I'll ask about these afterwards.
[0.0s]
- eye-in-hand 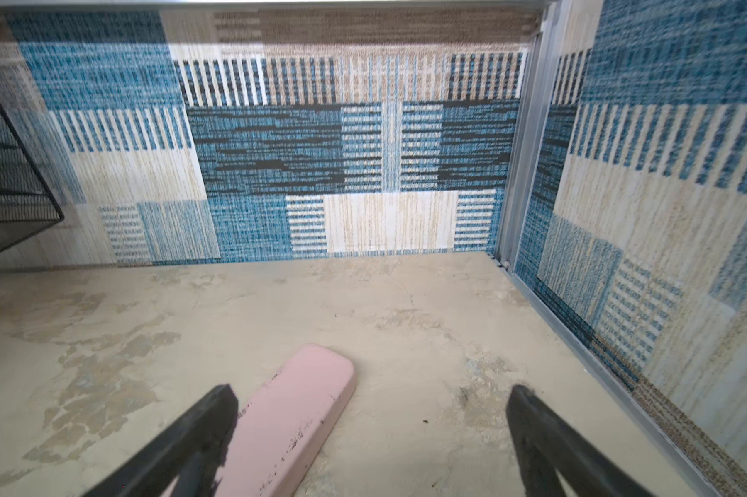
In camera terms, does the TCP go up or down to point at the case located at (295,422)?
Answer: Down.
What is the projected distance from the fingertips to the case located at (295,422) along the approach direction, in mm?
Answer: 81 mm.
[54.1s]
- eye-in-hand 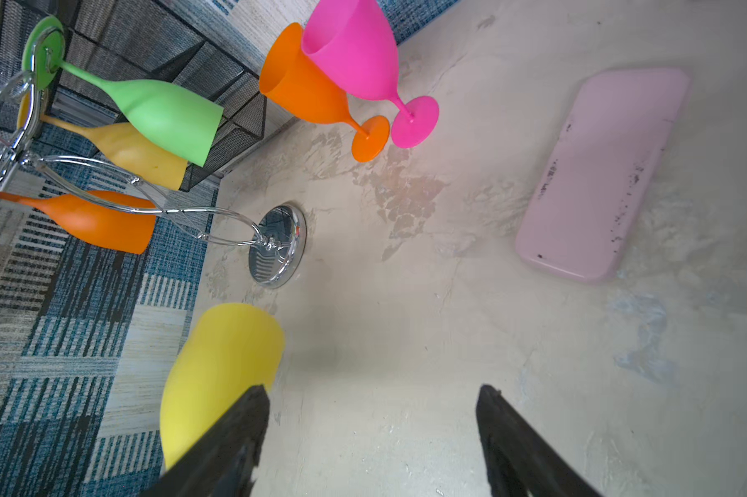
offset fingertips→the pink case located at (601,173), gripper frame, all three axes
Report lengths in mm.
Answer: Right by 181 mm / up by 37 mm / forward by 161 mm.
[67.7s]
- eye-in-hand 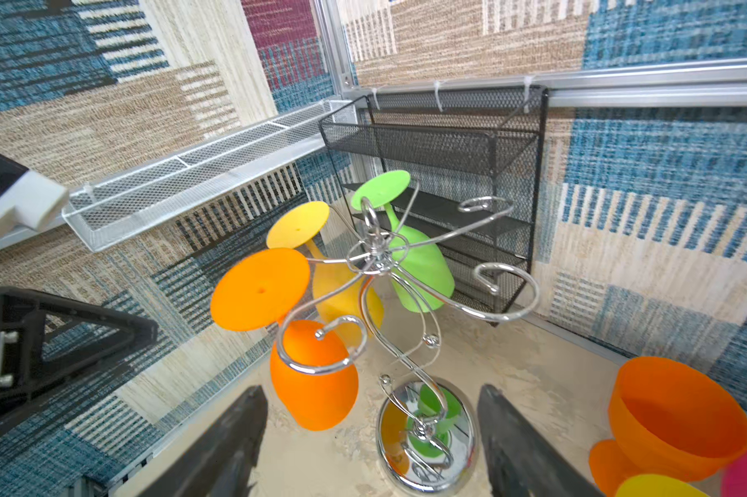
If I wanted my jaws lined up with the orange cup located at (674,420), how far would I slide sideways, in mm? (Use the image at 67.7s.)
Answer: Right by 306 mm.
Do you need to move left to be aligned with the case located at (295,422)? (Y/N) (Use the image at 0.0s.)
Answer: Y.
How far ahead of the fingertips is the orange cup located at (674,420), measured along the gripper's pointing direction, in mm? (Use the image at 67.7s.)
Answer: 119 mm.
